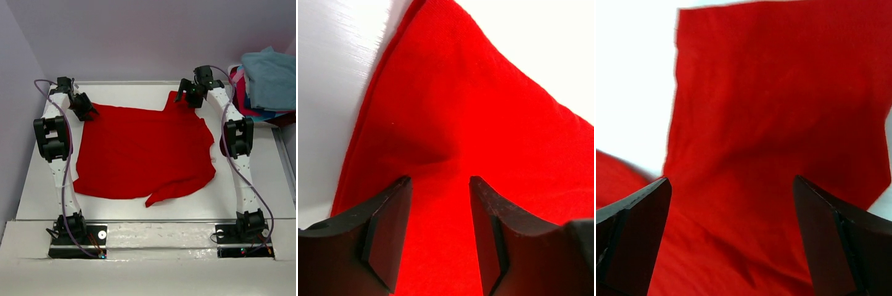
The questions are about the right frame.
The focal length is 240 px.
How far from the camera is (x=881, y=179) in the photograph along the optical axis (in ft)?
0.461

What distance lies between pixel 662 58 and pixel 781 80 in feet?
0.338

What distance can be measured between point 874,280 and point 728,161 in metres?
0.126

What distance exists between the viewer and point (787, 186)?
16.5 centimetres

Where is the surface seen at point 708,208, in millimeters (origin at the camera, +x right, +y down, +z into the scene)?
(-29, 50, 199)

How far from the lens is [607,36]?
21.1 cm

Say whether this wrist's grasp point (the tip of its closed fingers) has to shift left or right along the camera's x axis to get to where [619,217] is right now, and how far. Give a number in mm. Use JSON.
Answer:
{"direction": "left", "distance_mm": 37}

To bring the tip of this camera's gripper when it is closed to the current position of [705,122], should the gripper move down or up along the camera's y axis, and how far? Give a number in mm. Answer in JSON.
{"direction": "up", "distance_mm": 39}

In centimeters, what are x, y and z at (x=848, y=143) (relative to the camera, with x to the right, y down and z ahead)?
(5.9, -0.2, 13.8)

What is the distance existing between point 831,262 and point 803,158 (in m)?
0.075

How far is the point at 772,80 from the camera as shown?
0.146 metres

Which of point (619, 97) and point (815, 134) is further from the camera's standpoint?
point (619, 97)

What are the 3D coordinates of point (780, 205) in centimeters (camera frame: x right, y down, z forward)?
(2.5, 4.0, 17.1)

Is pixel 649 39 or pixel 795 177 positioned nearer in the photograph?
pixel 795 177

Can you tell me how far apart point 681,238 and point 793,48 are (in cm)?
19.4

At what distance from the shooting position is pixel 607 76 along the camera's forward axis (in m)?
0.225

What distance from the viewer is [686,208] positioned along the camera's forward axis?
8.29 inches

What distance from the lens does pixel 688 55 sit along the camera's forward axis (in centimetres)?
17.0

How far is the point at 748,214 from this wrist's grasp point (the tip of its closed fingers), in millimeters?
46

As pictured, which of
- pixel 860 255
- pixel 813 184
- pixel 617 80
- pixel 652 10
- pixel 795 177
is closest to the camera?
pixel 860 255

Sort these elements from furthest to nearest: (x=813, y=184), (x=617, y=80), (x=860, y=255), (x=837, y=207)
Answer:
(x=617, y=80) > (x=813, y=184) > (x=837, y=207) > (x=860, y=255)

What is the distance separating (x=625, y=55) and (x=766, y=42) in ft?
0.441

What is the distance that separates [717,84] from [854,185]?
0.351 feet

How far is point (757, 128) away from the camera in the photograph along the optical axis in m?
0.157

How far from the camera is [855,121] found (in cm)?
13.3

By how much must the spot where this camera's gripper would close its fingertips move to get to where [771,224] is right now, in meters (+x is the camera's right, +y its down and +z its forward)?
(0.027, 0.035, 0.028)

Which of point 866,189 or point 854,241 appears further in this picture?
point 866,189
